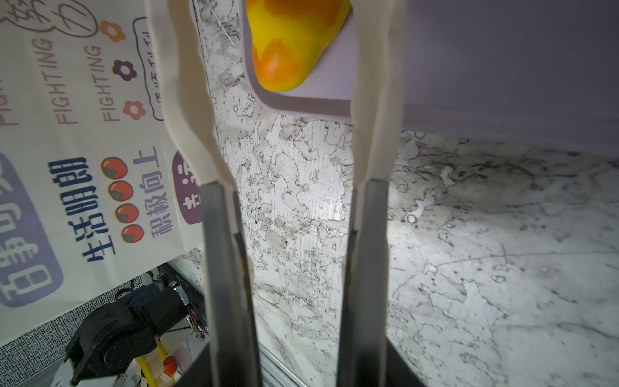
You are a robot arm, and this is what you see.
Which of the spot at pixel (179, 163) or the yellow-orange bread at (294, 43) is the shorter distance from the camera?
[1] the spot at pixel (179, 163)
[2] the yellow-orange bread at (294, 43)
2
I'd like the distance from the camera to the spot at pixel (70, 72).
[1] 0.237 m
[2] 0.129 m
2
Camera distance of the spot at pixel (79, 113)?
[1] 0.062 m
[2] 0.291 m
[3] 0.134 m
3
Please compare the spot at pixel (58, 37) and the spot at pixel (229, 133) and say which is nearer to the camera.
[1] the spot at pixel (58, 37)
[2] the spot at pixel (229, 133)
1
